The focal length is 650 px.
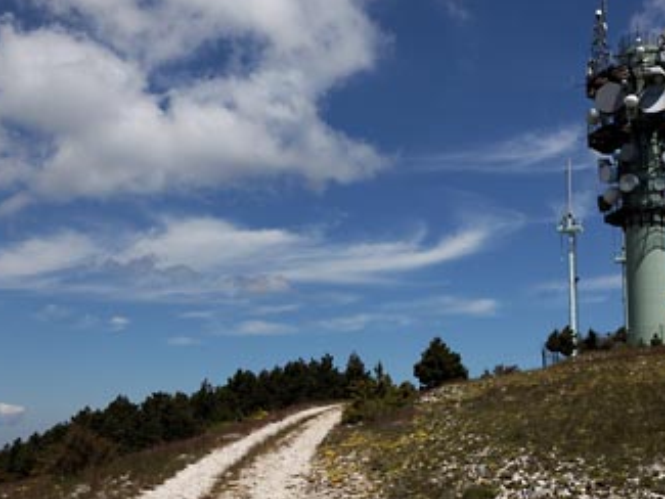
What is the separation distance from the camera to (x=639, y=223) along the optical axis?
6120 cm

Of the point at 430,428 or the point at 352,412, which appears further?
the point at 352,412

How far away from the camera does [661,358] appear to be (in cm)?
4313

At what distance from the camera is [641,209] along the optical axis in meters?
61.2

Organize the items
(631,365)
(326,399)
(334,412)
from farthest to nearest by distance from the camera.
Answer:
(326,399) > (334,412) > (631,365)

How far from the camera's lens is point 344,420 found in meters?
46.1

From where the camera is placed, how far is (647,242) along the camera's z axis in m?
60.6

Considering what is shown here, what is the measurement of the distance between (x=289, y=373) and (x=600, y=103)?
4538 centimetres

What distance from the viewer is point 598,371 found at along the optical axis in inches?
1658

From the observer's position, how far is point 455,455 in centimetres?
2632

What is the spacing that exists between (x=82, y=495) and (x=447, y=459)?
48.1 ft

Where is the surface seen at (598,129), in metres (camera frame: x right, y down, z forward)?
(27.16, -12.06, 65.61)

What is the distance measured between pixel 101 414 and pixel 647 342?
5274 centimetres

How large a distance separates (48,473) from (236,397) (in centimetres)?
3760

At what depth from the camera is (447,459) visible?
2595cm

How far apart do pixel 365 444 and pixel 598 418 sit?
12892 mm

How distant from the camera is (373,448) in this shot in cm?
3241

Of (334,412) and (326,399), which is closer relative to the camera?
(334,412)

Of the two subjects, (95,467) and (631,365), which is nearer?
(95,467)

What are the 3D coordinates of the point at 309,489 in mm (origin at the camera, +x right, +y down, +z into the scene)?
(-877, 9741, 25800)

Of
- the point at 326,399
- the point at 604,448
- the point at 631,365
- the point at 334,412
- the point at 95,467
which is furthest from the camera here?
the point at 326,399

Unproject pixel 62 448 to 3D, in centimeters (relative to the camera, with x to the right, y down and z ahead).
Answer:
(-1322, 996, 3305)

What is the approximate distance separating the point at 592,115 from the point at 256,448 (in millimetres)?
48795
